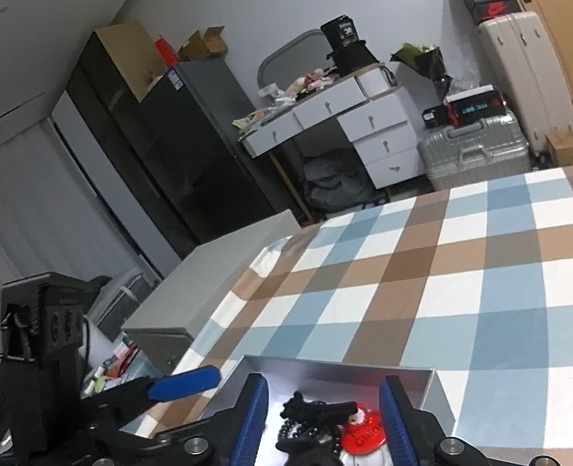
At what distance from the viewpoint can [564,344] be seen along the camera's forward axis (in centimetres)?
16.1

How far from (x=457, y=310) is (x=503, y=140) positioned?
116.6 cm

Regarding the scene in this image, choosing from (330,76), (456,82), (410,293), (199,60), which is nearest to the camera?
(410,293)

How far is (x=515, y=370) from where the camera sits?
17.3cm

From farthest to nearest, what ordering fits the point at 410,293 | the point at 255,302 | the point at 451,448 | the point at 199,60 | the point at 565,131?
the point at 199,60, the point at 565,131, the point at 255,302, the point at 410,293, the point at 451,448

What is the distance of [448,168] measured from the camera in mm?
1253

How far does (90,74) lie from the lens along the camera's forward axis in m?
2.18

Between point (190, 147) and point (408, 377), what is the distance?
217.3 centimetres

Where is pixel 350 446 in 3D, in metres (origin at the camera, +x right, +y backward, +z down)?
(0.043, -0.188, 0.148)

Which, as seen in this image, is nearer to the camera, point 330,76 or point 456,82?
point 456,82

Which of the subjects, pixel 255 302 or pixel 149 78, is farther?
pixel 149 78

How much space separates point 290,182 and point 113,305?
1301 millimetres

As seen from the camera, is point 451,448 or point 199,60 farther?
point 199,60

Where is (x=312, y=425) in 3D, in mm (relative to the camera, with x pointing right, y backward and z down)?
(17, -209, 140)

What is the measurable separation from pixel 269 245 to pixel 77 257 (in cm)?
309.4

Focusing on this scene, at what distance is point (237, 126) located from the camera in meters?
2.05

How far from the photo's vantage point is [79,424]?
13.5 centimetres

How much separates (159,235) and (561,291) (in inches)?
120.68

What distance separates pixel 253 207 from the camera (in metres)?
2.18

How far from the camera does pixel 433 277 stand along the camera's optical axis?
0.32m

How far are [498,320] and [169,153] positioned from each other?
2416mm

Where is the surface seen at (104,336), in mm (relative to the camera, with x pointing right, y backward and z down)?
(-749, -1123, 376)

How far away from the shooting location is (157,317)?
2.023 ft
